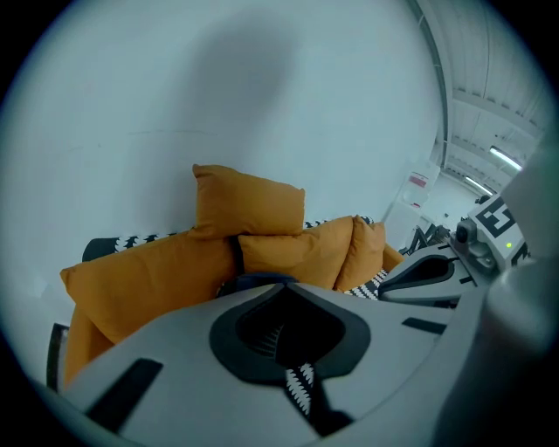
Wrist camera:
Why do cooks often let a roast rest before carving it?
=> Resting helps the meat hold on to its juices, so less runs out when it is cut.
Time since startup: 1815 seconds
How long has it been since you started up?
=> 1815 seconds
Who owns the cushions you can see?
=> I can't tell from the photo.
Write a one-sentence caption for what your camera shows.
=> Mustard-orange cushions are piled up in front of a plain pale wall, with part of a gripper in the foreground.
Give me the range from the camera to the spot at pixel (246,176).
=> about 31.6 cm
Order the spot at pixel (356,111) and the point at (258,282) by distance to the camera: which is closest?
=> the point at (258,282)
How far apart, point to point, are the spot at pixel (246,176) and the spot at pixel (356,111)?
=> about 55.6 cm
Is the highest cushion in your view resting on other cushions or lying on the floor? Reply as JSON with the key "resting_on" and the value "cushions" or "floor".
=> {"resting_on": "cushions"}
